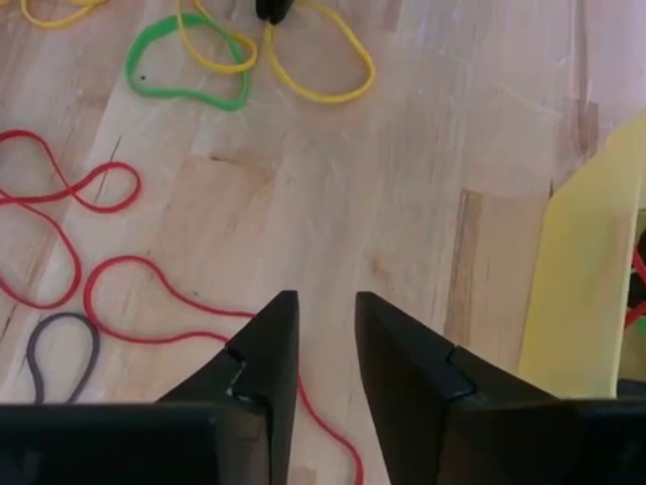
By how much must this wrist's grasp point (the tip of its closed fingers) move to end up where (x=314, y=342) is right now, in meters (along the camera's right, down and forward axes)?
(-0.008, 0.025, 0.079)

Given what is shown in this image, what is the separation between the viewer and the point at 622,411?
0.04 meters

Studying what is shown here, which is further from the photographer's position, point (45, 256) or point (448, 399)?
point (45, 256)

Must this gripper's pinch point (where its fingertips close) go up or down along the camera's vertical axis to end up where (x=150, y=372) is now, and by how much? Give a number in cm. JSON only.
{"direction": "down", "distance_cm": 3.6}

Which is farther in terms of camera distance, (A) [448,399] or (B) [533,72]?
(B) [533,72]

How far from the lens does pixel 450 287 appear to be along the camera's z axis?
201mm

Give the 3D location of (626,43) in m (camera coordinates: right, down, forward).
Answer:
(0.165, -0.108, 0.247)

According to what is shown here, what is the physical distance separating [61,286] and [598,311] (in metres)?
0.21

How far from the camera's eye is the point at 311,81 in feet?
0.73

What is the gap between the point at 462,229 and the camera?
209mm

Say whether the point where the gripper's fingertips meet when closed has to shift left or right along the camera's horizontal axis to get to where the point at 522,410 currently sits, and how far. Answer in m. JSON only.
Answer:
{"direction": "right", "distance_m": 0.019}

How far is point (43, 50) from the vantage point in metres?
0.21

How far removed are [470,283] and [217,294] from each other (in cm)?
11.3

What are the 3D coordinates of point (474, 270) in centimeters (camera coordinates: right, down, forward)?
(6.9, 1.3, 20.5)

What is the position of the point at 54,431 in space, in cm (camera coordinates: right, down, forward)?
(-2.1, 1.5, 3.3)

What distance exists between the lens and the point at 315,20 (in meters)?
0.23

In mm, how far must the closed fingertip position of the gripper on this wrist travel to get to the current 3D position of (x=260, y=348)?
38

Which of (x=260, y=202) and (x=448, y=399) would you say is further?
(x=260, y=202)

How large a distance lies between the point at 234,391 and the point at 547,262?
177 mm

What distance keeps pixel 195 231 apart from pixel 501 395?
0.519 feet

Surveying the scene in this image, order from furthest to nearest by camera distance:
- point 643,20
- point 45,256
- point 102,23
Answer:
point 643,20 → point 102,23 → point 45,256

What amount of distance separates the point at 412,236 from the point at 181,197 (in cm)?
10.8

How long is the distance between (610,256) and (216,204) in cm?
15.4

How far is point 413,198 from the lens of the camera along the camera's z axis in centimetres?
21.1

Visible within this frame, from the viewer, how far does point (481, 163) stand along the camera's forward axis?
0.22 m

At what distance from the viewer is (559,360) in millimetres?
163

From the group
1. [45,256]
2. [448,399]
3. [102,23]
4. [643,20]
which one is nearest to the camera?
[448,399]
